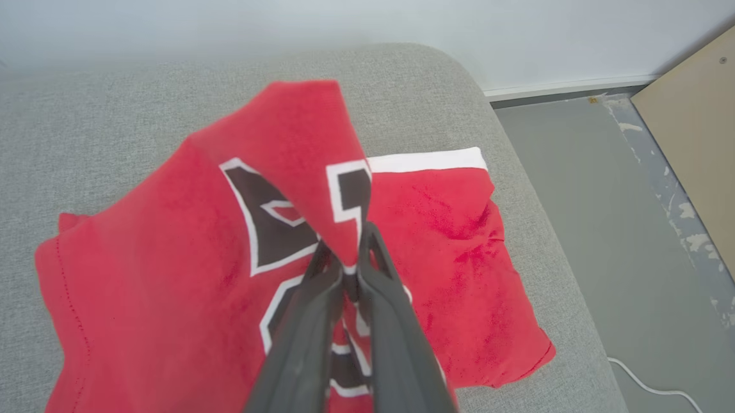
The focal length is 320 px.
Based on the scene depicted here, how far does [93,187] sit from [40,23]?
0.259 metres

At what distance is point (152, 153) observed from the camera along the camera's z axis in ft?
0.704

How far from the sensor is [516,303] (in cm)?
20.7

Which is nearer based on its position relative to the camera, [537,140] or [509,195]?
[509,195]

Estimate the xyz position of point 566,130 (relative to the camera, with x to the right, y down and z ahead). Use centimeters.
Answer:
(50.2, -19.3, 80.6)

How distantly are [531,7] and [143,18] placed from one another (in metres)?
0.511

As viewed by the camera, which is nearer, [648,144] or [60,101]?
[60,101]

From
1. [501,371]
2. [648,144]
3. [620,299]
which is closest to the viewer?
[501,371]

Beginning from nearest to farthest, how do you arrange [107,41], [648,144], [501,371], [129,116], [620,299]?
[501,371] → [129,116] → [107,41] → [620,299] → [648,144]

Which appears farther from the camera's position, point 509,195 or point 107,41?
point 107,41

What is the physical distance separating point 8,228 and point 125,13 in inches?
10.44

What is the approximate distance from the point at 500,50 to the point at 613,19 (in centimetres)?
20.2

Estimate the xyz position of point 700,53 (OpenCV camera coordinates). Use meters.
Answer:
(0.767, -0.355, 0.714)

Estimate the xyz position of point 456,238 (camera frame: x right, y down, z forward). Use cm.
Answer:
(5.8, 2.1, 20.6)

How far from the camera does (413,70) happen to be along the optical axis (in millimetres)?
319

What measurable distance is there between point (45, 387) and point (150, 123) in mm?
175

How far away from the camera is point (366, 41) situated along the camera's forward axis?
0.450 m

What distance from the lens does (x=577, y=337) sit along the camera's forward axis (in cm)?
21.8

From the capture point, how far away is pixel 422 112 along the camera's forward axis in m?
0.293

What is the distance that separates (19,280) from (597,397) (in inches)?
14.59

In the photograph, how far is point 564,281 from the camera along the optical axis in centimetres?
23.5

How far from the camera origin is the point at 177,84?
24.6 centimetres

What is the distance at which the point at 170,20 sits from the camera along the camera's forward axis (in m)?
0.346
